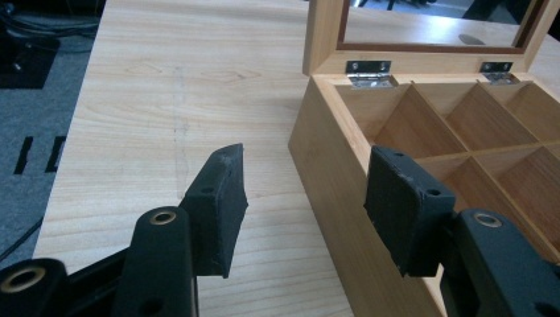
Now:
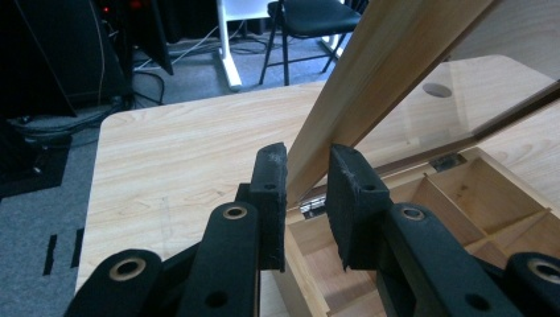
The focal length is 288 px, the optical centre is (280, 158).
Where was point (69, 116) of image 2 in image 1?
[60, 18]
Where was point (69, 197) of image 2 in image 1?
[50, 102]
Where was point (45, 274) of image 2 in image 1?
[16, 173]
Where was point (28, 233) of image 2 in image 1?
[1, 129]
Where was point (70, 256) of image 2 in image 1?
[45, 161]
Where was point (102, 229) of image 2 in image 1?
[104, 80]
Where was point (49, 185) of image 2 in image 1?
[29, 86]
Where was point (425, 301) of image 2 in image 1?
on the gripper
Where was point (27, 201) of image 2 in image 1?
[2, 97]
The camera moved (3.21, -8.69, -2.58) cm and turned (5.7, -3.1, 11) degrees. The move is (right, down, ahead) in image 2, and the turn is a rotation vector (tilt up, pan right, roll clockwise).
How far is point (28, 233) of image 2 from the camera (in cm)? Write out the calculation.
In image 1: (1, 129)
Lens distortion: small
Corrected for the turn = (1, 129) rotated by (-5.7, 3.1, -11) degrees = (31, 208)
Disparity in y = 208 - 233 = -25 px
Pixels from centre = 208 - 158 = 50 px
Depth = (focal length * move down - pixels from centre * move ahead) / disparity = (288 * (-8.69) - 50 * (-2.58)) / (-25) = (-2502.72 - (-129)) / (-25) = -2373.72 / (-25) = 94.9 cm
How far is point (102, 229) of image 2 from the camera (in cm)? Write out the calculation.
In image 1: (104, 80)
Lens distortion: small
Corrected for the turn = (104, 80) rotated by (-5.7, 3.1, -11) degrees = (119, 143)
Disparity in y = 143 - 229 = -86 px
Pixels from centre = 143 - 158 = -15 px
Depth = (focal length * move down - pixels from centre * move ahead) / disparity = (288 * (-8.69) - (-15) * (-2.58)) / (-86) = (-2502.72 - 38.7) / (-86) = -2541.42 / (-86) = 29.6 cm
